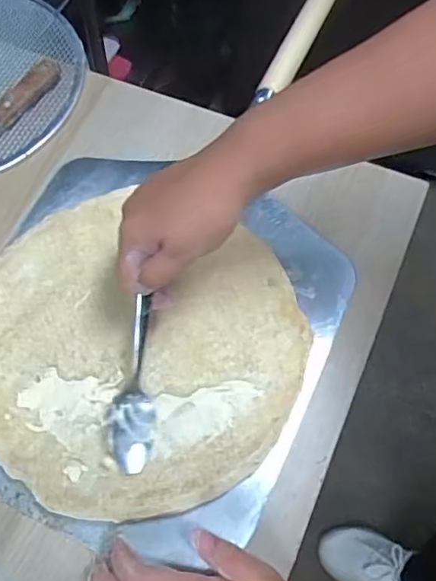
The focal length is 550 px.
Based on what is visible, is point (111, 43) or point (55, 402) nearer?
point (55, 402)

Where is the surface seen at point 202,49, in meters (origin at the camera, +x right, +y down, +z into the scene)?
(-0.044, -0.595, 1.411)

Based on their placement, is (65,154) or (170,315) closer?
(170,315)

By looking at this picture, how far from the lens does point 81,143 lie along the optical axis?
0.57 meters

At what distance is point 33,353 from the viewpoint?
448mm

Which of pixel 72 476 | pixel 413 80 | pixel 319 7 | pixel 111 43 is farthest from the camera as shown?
pixel 111 43

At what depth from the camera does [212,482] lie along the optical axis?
404 mm

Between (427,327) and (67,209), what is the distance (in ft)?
3.29

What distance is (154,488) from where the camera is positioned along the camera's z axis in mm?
403

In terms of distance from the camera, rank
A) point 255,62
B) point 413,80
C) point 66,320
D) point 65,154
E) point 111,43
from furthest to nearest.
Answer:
point 255,62, point 111,43, point 65,154, point 66,320, point 413,80

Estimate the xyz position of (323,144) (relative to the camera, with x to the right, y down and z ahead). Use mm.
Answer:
(64, -89, 352)

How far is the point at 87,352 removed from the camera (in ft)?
1.48

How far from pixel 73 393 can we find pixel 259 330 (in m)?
0.16

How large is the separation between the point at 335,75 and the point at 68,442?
1.049 ft

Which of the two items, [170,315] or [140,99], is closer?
[170,315]

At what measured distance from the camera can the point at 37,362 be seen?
17.57 inches

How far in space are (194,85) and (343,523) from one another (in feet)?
3.67

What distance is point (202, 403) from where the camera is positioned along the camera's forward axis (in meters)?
0.43

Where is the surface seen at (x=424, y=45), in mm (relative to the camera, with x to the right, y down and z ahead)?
(116, -137, 330)

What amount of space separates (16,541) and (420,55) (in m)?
0.42

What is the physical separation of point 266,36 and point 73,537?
1.40 metres

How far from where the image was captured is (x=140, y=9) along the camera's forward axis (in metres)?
1.41

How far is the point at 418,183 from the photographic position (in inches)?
21.75
